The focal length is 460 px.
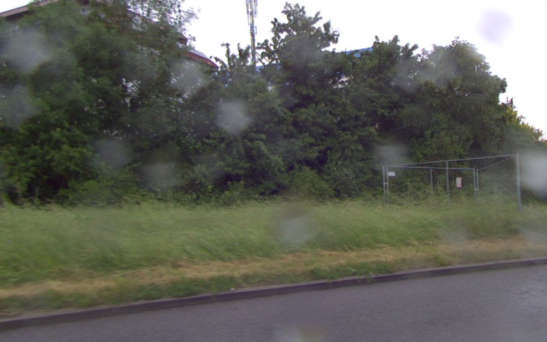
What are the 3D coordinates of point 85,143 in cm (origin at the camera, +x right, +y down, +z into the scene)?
(-691, -96, 1732)

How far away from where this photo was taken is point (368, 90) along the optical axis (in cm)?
2473

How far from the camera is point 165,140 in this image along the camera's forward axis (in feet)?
64.9

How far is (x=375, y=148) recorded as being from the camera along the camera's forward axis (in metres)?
25.4

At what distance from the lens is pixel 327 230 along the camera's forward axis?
8057 mm

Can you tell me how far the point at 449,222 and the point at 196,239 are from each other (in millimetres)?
5527

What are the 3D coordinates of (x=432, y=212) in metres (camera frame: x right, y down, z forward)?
(3.48, 0.88, 9.92)

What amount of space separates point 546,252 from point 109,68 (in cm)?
1664

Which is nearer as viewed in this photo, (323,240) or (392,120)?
(323,240)

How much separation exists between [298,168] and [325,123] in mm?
2720

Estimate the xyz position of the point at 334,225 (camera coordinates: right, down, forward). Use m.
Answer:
(1.11, 0.96, 8.32)

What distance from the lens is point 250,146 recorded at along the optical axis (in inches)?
810

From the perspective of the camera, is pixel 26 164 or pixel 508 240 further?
pixel 26 164

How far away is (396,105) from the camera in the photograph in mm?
26323

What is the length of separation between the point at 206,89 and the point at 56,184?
8639mm

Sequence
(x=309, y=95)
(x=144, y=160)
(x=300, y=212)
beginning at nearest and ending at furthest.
(x=300, y=212) → (x=144, y=160) → (x=309, y=95)

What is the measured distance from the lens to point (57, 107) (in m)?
17.3

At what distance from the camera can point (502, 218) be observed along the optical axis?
381 inches

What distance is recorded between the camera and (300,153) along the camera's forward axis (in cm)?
2250

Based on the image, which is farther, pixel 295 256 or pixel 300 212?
pixel 300 212

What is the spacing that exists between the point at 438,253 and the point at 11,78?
58.9 feet

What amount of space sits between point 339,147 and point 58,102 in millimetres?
12853

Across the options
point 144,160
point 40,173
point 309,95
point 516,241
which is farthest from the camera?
point 309,95
